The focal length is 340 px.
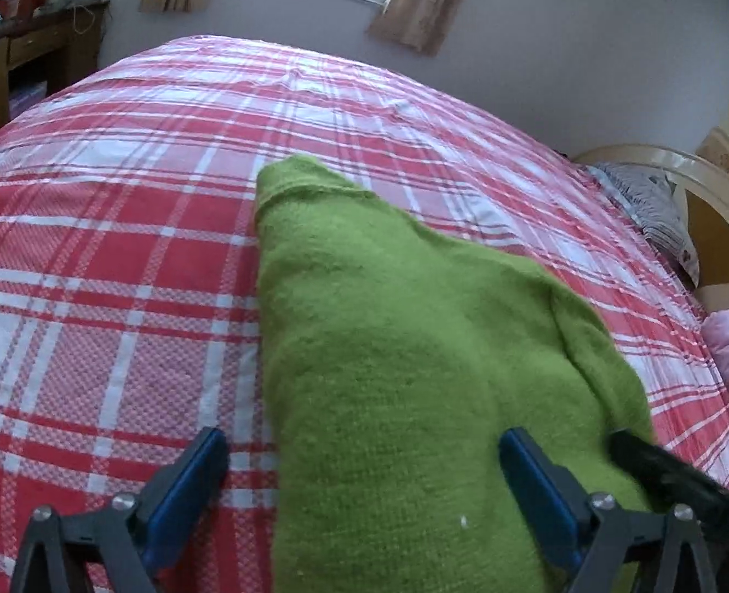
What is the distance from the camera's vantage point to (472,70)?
4.966ft

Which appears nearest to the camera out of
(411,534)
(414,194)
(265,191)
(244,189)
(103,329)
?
(411,534)

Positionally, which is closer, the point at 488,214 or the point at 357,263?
the point at 357,263

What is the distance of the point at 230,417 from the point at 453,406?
0.08m

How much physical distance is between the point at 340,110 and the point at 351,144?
0.398ft

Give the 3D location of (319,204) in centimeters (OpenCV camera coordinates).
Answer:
(-2.1, -4.5, 15.6)

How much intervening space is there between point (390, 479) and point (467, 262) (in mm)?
136

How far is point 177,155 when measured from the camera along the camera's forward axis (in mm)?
209

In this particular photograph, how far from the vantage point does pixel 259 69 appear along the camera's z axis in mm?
475

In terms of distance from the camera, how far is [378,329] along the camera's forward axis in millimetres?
101

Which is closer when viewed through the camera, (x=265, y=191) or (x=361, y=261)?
(x=361, y=261)

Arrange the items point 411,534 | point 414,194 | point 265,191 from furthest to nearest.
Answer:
point 414,194 → point 265,191 → point 411,534

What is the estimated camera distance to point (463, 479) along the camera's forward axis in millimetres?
80

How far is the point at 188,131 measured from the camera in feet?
0.78

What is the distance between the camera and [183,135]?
233 millimetres

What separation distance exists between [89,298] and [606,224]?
843 mm

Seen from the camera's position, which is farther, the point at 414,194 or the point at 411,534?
the point at 414,194

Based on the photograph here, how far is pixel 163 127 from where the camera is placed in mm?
234

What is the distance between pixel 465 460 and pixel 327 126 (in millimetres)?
352

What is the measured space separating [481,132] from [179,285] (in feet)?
2.35

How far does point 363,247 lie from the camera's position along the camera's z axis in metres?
0.13

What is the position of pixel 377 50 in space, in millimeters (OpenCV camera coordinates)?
(75, -1323, 1436)

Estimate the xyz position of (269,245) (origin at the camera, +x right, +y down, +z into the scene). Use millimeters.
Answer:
(-39, -22, 134)
